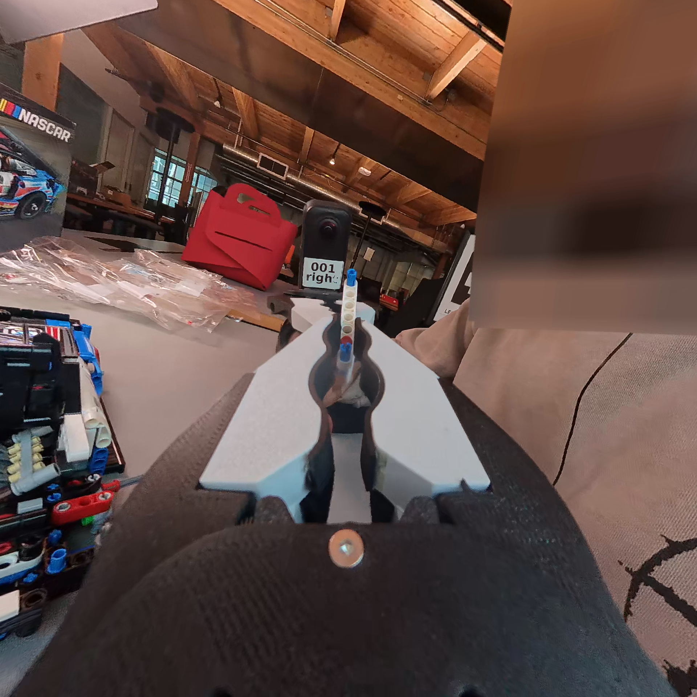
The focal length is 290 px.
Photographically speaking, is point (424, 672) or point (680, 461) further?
point (680, 461)

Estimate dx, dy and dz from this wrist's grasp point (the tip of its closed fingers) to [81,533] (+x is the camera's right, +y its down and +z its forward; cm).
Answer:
(-14.7, 11.6, 0.8)

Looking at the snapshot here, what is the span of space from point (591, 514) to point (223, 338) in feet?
1.784

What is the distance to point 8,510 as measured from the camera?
0.139m

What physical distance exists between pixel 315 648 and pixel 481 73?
460.4cm

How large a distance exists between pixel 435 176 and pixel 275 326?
176.01 inches

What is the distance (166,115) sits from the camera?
417.0 cm

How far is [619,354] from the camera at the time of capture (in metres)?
0.219

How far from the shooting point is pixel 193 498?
0.061 m

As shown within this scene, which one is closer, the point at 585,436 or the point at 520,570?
the point at 520,570

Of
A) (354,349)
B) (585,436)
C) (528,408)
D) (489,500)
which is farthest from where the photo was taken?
(528,408)

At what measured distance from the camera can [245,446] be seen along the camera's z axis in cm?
7.2

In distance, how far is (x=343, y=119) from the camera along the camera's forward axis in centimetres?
378.2

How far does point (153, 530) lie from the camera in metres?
0.056

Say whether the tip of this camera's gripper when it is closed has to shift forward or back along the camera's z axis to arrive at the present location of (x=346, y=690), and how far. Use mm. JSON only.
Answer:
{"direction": "back", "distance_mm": 116}

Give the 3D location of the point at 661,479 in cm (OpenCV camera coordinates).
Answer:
(18.8, 7.9, 17.6)

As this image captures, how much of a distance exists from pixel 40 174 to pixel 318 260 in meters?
0.552

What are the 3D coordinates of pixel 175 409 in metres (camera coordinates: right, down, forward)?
(-0.175, 0.062, 0.296)

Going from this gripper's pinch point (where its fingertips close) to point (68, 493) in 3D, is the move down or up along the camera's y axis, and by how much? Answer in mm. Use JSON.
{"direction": "down", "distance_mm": 91}

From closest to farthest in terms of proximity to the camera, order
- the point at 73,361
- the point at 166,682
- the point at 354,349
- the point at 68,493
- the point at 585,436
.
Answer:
the point at 166,682 < the point at 354,349 < the point at 68,493 < the point at 73,361 < the point at 585,436

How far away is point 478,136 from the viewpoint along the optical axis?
3746 millimetres

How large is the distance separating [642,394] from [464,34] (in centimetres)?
414.2

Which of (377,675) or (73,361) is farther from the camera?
(73,361)

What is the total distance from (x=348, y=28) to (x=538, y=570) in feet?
15.429

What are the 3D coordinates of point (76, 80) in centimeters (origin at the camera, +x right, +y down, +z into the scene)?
(-359.2, -353.9, 385.5)

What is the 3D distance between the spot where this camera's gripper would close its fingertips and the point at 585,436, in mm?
202

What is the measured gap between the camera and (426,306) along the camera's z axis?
1.276m
